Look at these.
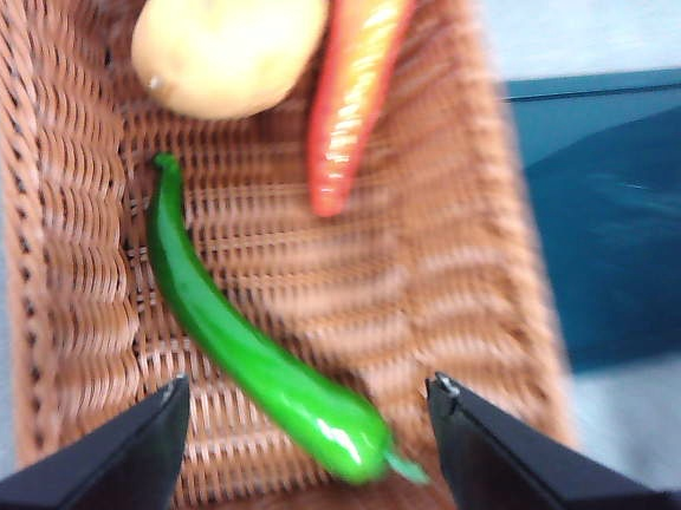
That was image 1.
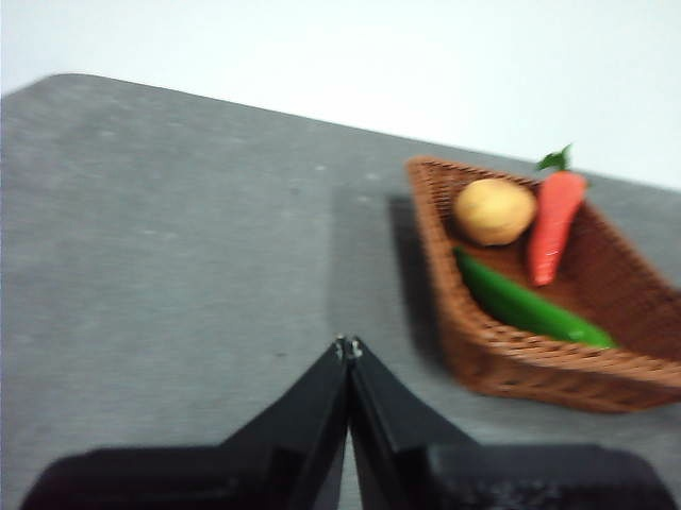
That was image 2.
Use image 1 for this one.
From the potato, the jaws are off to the right as seen in the photo.
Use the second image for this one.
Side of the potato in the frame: right.
